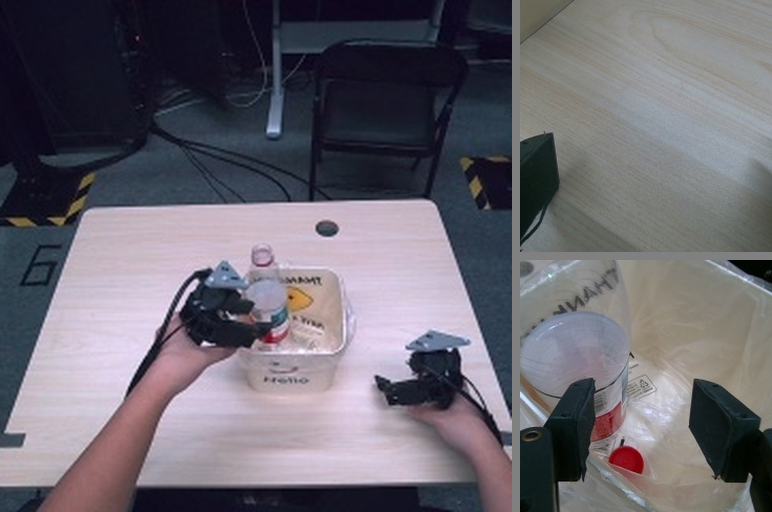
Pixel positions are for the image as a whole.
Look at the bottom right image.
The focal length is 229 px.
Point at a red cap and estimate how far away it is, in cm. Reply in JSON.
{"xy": [626, 461], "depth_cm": 21.6}
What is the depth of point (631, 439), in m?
0.238
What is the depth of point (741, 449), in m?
0.075
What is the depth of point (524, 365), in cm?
12.6
